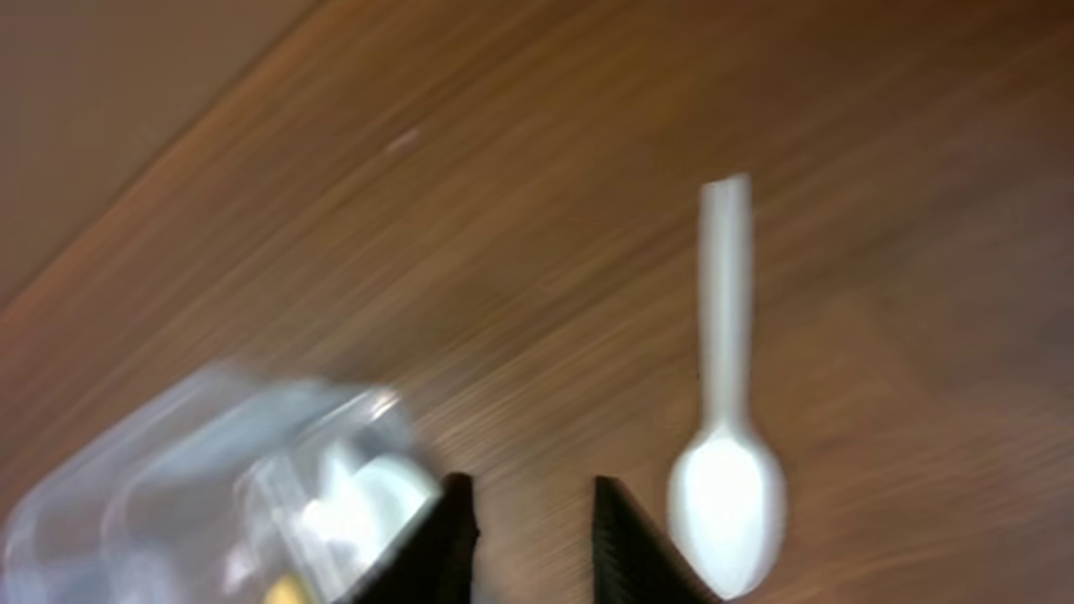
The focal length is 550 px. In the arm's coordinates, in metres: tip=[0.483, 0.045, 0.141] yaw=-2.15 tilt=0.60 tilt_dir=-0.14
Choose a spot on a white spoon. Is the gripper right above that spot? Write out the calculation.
White spoon: at (725, 494)
Where the gripper would land: (629, 414)
Offset right in the picture ≈ 0.040 m
Offset up in the picture ≈ -0.030 m
Picture right, in the arm's axes = (cos(yaw), sin(yaw)) = (cos(-2.15), sin(-2.15)) = (-0.547, -0.837)
Picture up, in the arm's axes = (-sin(yaw), cos(yaw)) = (0.837, -0.547)
Move = offset right * picture right + offset up * picture up = 0.040 * (-0.547, -0.837) + (-0.030) * (0.837, -0.547) = (-0.047, -0.017) m
New position = tip + move = (0.483, 0.045) + (-0.047, -0.017) = (0.436, 0.028) m
Length of the move = sqrt((-0.047)^2 + (-0.017)^2) = 0.050 m
Lined up (within 0.02 m)? 0.050 >= 0.02, so no
